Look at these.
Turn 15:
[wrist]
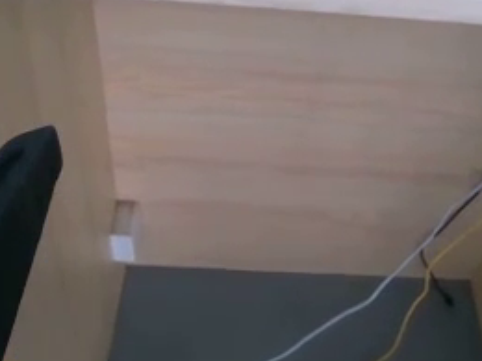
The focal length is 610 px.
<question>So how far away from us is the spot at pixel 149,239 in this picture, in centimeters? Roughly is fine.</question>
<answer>around 124 cm</answer>
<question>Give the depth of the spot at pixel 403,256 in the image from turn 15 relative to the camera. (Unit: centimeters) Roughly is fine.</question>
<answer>around 128 cm</answer>
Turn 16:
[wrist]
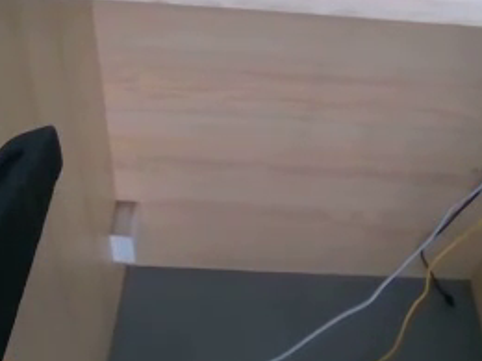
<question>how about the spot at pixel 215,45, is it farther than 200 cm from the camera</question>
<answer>nope</answer>
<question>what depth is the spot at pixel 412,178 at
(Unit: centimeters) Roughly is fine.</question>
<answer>around 110 cm</answer>
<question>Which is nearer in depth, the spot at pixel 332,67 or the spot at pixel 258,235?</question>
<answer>the spot at pixel 332,67</answer>
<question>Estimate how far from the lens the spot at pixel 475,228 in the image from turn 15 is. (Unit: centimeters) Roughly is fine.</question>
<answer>around 119 cm</answer>
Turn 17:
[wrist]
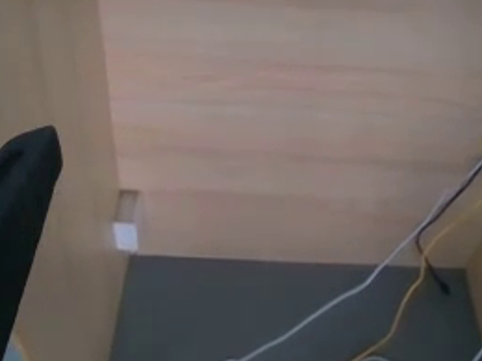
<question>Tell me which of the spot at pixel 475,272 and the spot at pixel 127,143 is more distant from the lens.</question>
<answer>the spot at pixel 475,272</answer>
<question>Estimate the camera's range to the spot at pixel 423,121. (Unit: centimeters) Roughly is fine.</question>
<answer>around 106 cm</answer>
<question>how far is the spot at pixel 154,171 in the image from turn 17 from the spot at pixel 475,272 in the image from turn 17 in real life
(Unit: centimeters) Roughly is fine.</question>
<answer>around 71 cm</answer>
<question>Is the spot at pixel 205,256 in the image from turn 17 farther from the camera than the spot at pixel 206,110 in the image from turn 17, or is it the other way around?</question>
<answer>the spot at pixel 205,256 in the image from turn 17</answer>
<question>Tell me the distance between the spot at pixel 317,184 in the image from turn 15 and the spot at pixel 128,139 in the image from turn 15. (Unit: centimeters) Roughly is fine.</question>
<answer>around 35 cm</answer>
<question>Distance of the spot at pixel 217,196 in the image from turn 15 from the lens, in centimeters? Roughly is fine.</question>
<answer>around 115 cm</answer>
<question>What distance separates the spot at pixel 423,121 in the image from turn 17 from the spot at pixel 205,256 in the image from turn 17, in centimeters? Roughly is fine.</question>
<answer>around 56 cm</answer>
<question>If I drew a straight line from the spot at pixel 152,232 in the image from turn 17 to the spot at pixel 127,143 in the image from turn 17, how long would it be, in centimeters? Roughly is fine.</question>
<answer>around 25 cm</answer>
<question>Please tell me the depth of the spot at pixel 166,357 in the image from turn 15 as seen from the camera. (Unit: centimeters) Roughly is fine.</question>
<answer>around 118 cm</answer>
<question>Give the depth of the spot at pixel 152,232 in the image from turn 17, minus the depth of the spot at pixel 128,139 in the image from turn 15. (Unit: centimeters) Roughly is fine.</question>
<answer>24 cm</answer>
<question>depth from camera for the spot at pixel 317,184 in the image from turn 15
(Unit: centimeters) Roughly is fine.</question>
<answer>around 112 cm</answer>
